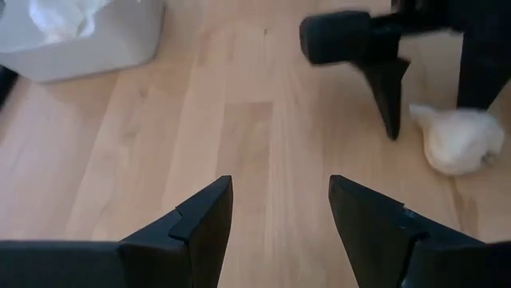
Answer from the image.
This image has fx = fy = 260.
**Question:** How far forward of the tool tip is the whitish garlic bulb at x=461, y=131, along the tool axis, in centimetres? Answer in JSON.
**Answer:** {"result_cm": 7.5}

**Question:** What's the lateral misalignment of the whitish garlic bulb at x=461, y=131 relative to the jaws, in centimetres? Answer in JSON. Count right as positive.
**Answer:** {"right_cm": 13.2}

